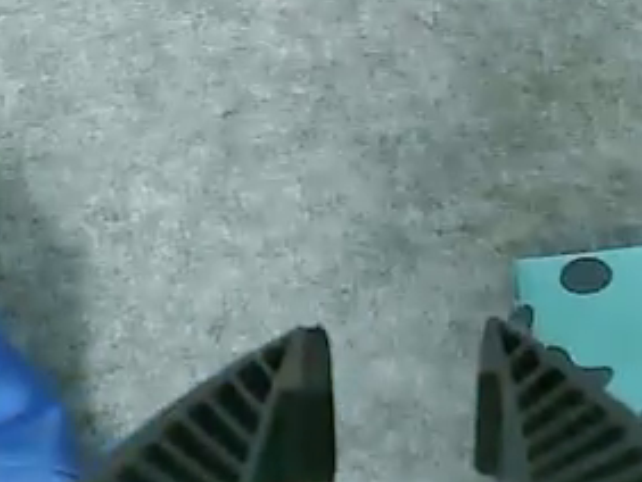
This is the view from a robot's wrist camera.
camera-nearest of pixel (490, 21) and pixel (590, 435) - pixel (590, 435)
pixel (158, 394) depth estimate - 24.1 centimetres
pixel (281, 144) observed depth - 25.0 centimetres
